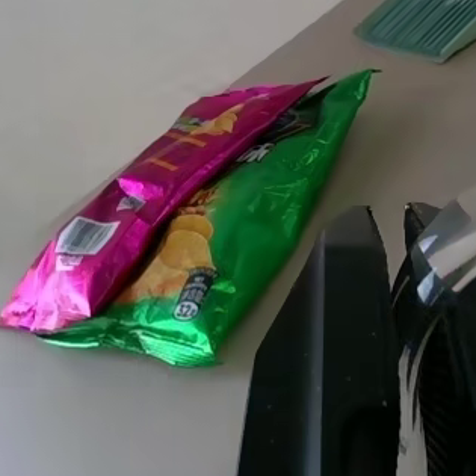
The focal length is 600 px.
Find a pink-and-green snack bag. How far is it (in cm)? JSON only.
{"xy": [79, 271], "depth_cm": 29.3}
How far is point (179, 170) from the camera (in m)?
0.325
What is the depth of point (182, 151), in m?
0.338
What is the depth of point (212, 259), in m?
0.265
